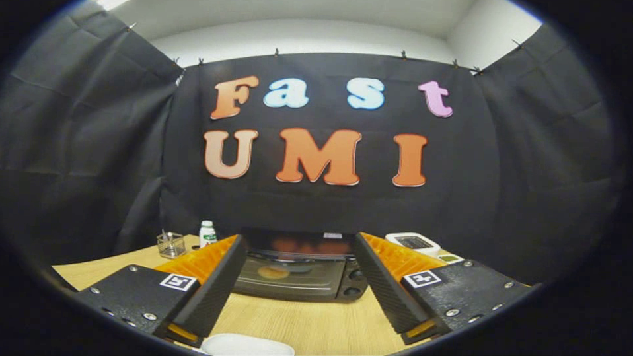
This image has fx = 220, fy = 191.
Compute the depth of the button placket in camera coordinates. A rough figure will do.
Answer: Not in frame.
Tell me how much more distant pixel <306, 144> is than the green label at <207, 236>. A rough figure will do.
Answer: Approx. 30 cm.
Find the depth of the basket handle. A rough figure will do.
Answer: Not in view.
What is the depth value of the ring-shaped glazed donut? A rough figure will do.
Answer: Not visible.
Does the photo show a black toaster oven?
Answer: Yes.
